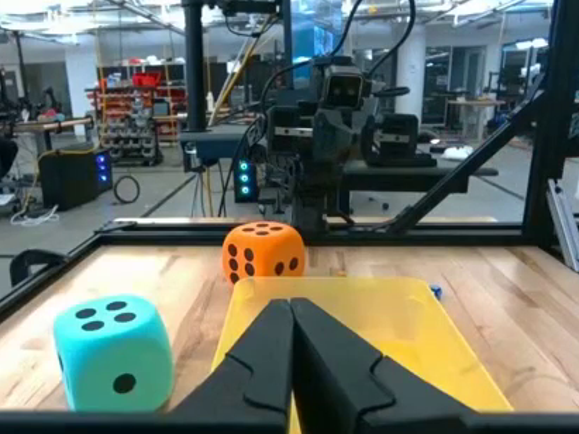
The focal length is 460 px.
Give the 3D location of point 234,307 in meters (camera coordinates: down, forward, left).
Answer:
(0.088, 0.436, 0.054)

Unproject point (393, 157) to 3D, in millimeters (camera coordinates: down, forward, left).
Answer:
(-80, 631, -138)

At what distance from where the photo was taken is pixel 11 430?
0.106 feet

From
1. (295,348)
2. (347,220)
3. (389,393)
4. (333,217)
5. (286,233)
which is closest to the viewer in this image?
(389,393)

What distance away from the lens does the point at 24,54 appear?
16.984 feet

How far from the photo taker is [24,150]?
514.9 cm

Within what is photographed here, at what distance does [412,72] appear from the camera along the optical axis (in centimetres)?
514.2

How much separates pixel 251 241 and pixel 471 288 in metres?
0.290

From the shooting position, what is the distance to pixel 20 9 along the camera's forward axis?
497.3 cm

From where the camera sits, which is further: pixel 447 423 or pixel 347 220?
pixel 347 220

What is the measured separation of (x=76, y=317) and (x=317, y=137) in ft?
1.170

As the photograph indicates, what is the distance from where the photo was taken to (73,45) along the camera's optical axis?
17.181 ft

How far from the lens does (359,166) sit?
3.929 feet

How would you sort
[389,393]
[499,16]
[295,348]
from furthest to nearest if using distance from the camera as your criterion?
1. [499,16]
2. [295,348]
3. [389,393]

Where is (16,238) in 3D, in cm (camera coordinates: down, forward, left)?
(18.2, 364.0, 230.5)

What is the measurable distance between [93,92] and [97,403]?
5.601 m

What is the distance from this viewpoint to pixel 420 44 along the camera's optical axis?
5066mm

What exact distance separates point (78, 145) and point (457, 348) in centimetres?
510.8

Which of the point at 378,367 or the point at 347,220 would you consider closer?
the point at 378,367

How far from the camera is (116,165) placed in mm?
5588

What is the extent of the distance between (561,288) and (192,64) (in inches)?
38.61

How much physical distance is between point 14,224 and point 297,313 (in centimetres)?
467.7

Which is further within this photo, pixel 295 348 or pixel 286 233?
pixel 286 233
